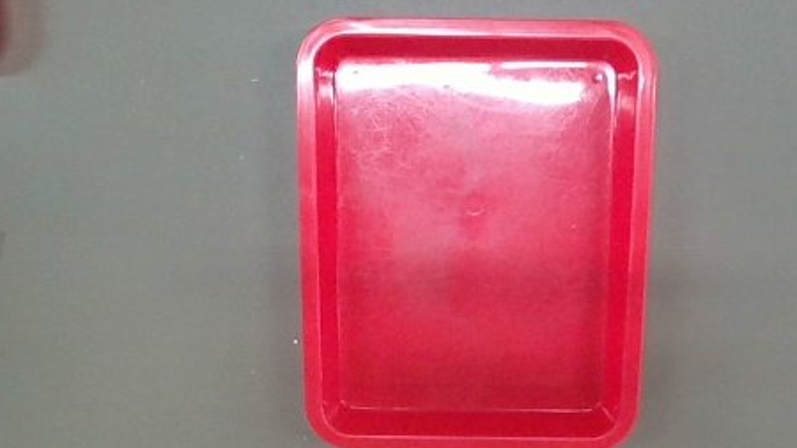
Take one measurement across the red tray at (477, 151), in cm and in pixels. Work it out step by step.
Actual size: about 26.3 cm
Opposite edges: (301, 235), (647, 235)
Size in the image = 647 - 301 = 346 px
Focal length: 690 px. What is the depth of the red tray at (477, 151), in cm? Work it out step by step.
Depth = focal length * actual size / size in the image = 690 * 26.3 / 346 = 52.4 cm
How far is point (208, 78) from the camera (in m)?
0.53
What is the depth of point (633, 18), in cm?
52.5
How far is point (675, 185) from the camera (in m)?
0.55
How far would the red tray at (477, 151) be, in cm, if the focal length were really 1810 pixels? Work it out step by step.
Depth = focal length * actual size / size in the image = 1810 * 26.3 / 346 = 137.6 cm
